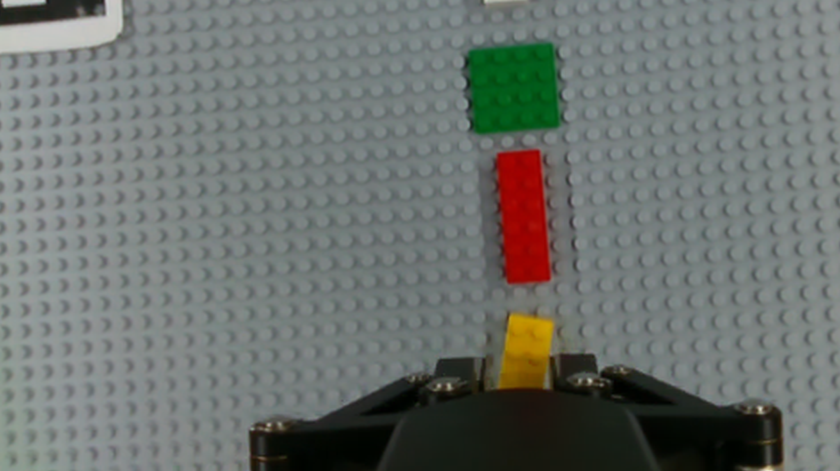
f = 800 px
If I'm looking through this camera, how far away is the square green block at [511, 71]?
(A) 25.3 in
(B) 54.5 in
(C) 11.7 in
(C) 11.7 in
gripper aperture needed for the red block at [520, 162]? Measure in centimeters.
1.5 cm
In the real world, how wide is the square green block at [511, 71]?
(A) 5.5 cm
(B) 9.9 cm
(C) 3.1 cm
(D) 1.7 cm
(C) 3.1 cm
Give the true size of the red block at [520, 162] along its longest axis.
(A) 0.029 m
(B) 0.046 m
(B) 0.046 m
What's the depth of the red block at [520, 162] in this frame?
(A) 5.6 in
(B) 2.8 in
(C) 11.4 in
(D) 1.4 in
(C) 11.4 in
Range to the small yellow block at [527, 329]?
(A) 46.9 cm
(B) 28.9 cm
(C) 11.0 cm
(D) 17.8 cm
(B) 28.9 cm
